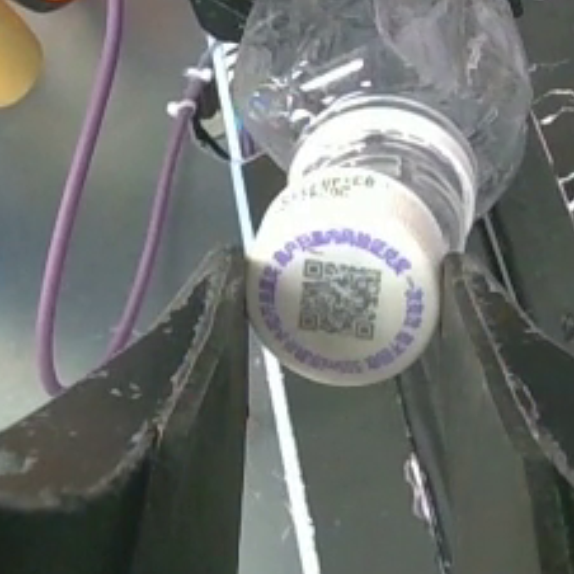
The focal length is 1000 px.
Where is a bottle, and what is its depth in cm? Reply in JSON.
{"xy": [382, 80], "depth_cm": 18.4}
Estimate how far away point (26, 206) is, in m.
0.645
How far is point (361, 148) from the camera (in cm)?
16.2
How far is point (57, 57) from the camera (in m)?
0.693
